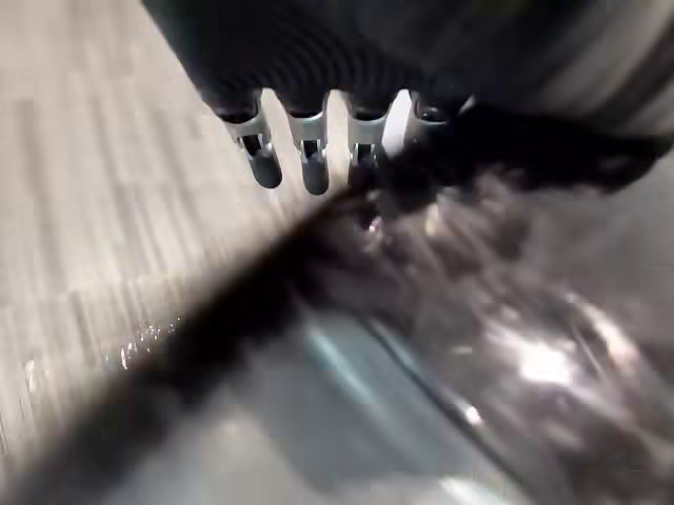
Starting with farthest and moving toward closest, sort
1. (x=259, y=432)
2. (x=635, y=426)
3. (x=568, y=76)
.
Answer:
(x=259, y=432)
(x=635, y=426)
(x=568, y=76)

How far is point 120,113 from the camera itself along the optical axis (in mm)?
686

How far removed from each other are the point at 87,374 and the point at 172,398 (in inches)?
4.19

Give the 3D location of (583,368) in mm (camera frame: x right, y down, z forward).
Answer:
(113, 50, 150)

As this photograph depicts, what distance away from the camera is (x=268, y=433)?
207 millimetres

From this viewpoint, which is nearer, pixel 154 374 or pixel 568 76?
pixel 568 76

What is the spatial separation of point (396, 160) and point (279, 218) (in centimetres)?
14.1

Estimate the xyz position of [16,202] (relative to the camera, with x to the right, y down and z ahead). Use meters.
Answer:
(-0.572, -0.105, 0.545)

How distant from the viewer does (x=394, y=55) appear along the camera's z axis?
61mm

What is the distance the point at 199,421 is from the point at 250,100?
0.705 ft

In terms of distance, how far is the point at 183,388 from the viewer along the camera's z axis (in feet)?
0.548

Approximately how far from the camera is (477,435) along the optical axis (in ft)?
0.565

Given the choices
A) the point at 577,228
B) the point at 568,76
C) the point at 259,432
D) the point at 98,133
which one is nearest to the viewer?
the point at 568,76

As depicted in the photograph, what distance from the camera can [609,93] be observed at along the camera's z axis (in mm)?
77

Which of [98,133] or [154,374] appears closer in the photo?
[154,374]

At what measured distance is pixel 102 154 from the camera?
0.635 meters

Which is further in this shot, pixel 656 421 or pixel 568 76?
pixel 656 421

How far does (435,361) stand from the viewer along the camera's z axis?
18.4 centimetres

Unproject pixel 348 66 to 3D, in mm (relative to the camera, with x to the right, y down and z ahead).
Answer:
(0, -39, 64)

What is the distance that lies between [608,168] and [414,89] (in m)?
0.212

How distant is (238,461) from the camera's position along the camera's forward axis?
0.648ft

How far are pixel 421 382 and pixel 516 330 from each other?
0.060 m

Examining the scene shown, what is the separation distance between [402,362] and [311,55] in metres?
0.178
